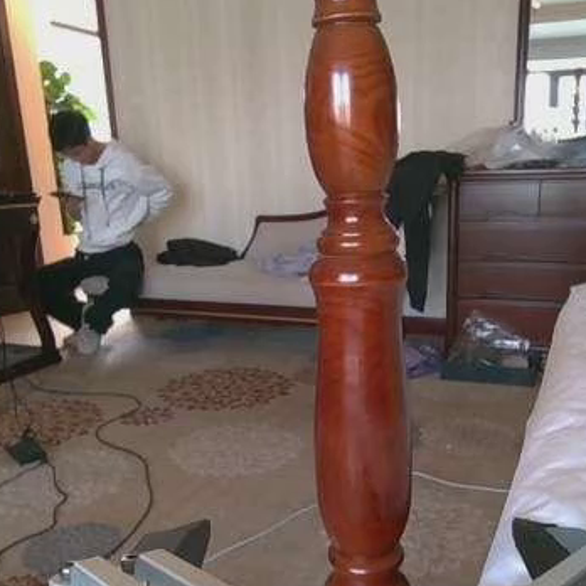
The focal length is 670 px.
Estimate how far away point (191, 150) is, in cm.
394.9
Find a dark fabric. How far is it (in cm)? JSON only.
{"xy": [120, 263], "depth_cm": 343.1}
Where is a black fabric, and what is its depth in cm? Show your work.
Pixel: (184, 250)
Edges: (168, 250), (238, 255)
Span in the image = sqrt((238 - 168)**2 + (255 - 250)**2) = 70 px
True span ~ 41.2 cm
Depth = focal length * true span / span in the image = 670 * 41.2 / 70 = 394.3 cm
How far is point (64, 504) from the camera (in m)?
1.93
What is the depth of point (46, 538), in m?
1.75
